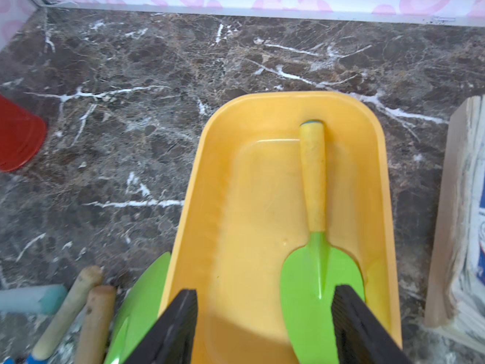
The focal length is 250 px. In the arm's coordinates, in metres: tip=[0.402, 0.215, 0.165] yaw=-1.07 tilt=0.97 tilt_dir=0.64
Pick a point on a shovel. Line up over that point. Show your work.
Shovel: at (313, 201)
Spot straight below the gripper: (291, 304)
Offset right in the image ≈ 0.025 m
Offset up in the image ≈ 0.082 m
Image right, in the arm's axes = (cos(yaw), sin(yaw)) = (cos(-1.07), sin(-1.07)) = (0.480, -0.877)
Image up, in the arm's axes = (-sin(yaw), cos(yaw)) = (0.877, 0.480)
Move = offset right × image right + offset up × image up = 0.025 × (0.480, -0.877) + 0.082 × (0.877, 0.480) = (0.084, 0.017) m
Target = tip + move = (0.402, 0.215) + (0.084, 0.017) = (0.486, 0.232) m
Length of the move = √(0.084² + 0.017²) = 0.086 m
Already lined up (within 0.02 m)? 0.086 ≥ 0.02, so no
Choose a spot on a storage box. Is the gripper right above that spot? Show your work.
Storage box: at (215, 178)
Spot straight below the gripper: (291, 304)
Offset right in the image ≈ -0.071 m
Offset up in the image ≈ 0.105 m
Image right, in the arm's axes = (cos(yaw), sin(yaw)) = (cos(-1.07), sin(-1.07)) = (0.480, -0.877)
Image up, in the arm's axes = (-sin(yaw), cos(yaw)) = (0.877, 0.480)
Move = offset right × image right + offset up × image up = -0.071 × (0.480, -0.877) + 0.105 × (0.877, 0.480) = (0.058, 0.113) m
Target = tip + move = (0.402, 0.215) + (0.058, 0.113) = (0.460, 0.328) m
Length of the move = √(0.058² + 0.113²) = 0.127 m
Lined up (within 0.02 m)? 0.127 ≥ 0.02, so no
